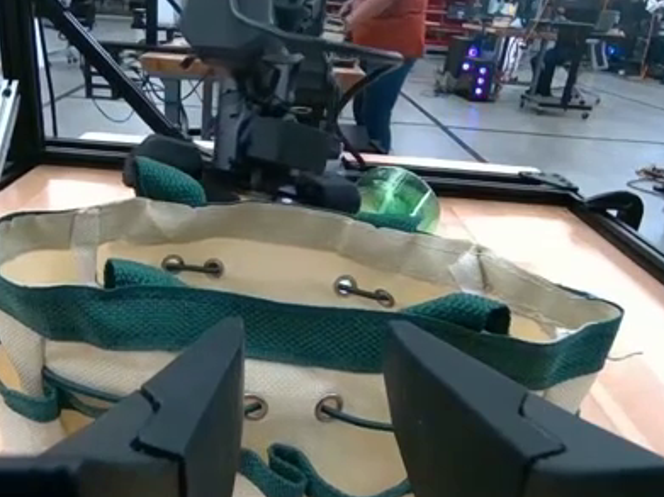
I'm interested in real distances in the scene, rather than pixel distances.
1. How far does point <55, 358> sit from point <617, 256>? A rough figure will do. Don't use digits.
sixty centimetres
2. Tell me if point <298, 453> is farther away than point <617, 256>. Yes or no?
no
3. Which one's further back, point <571, 58> or point <55, 358>?
point <571, 58>
4. Pick the farther one: point <172, 302> or point <14, 68>.
point <14, 68>
5. Estimate how far from the lens point <296, 11> is. A rough figure will do. Don't use digits.
forty-two centimetres
6. I need the actual distance from point <571, 58> to point <172, 302>, not the on-screen one. A rough figure will do. Don't use digits.
five hundred fifty-four centimetres
